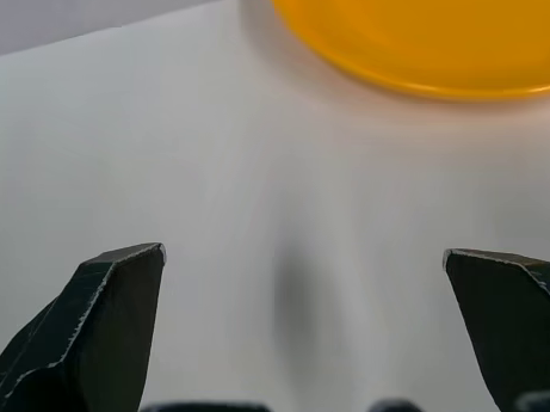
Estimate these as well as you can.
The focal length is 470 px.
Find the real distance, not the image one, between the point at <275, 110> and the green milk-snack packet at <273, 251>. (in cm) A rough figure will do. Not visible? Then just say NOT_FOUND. NOT_FOUND
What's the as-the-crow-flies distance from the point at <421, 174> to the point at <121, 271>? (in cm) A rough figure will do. 15 centimetres
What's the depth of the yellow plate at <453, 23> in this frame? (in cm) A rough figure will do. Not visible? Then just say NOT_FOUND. 23 centimetres
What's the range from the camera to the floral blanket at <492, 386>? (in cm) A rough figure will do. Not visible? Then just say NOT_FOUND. NOT_FOUND
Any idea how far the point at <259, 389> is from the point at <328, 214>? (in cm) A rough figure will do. 7 centimetres
